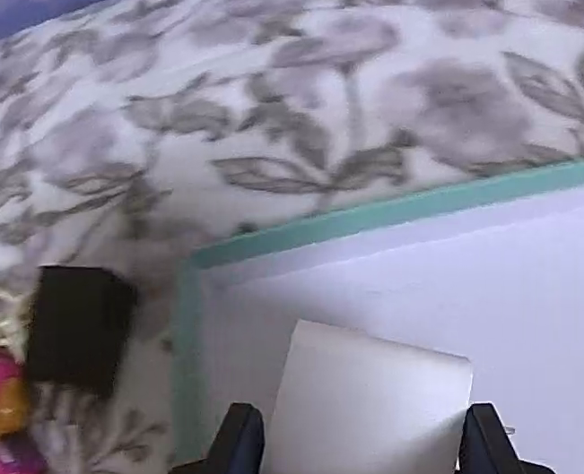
depth to the spot at (307,90): 278 millimeters
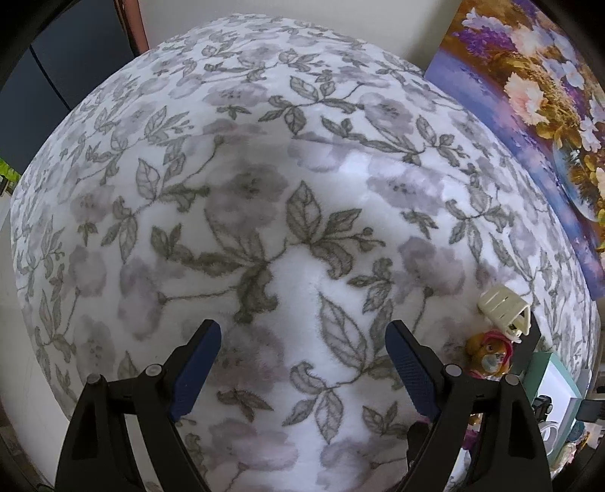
depth to the spot at (118,181): 167 millimeters
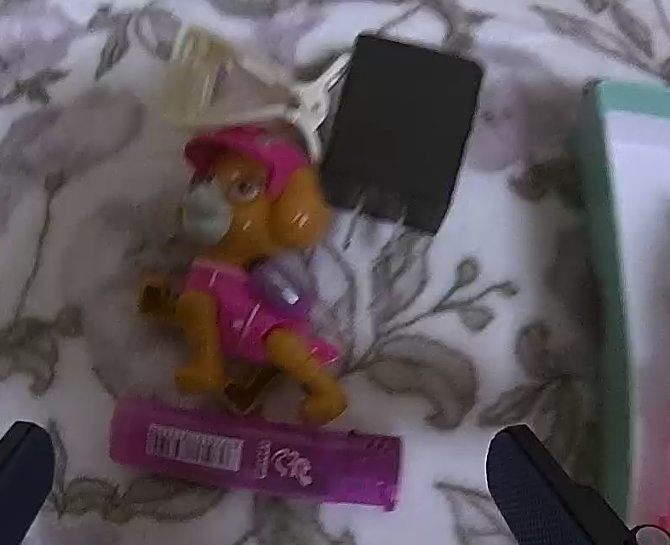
depth to the spot at (379,366): 146 millimeters
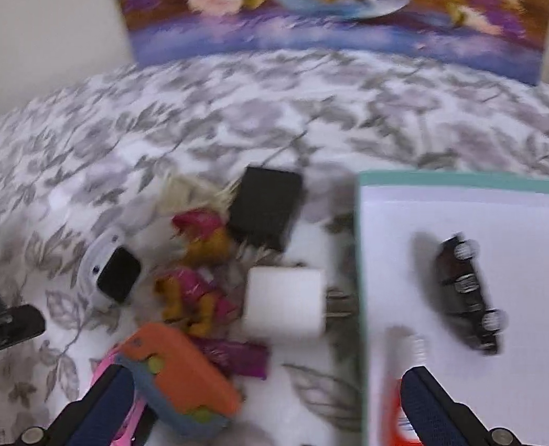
depth to the spot at (152,68): 430 millimeters
